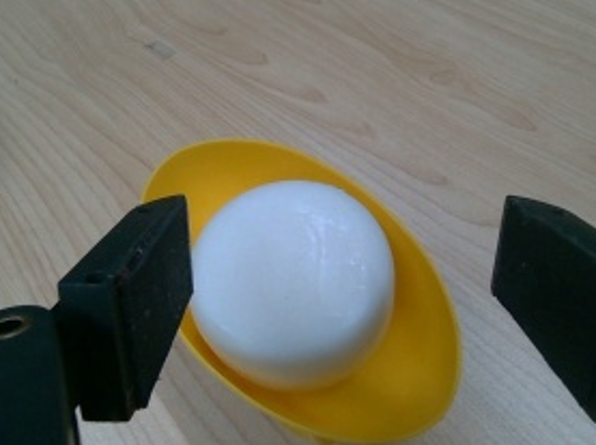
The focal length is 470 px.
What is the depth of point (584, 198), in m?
0.216
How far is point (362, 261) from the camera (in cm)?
13.9
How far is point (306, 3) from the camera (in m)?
0.313
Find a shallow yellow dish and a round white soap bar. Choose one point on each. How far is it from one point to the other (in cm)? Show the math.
Shallow yellow dish: pixel (390, 400), depth ~ 13.9 cm
Round white soap bar: pixel (291, 254), depth ~ 14.2 cm
Offset in the image plane ~ 5.2 cm
Depth offset = 14.2 - 13.9 = 0.3 cm
Distance = sqrt(offset in the image plane**2 + depth offset**2) = sqrt(5.2**2 + 0.3**2) = 5.2 cm
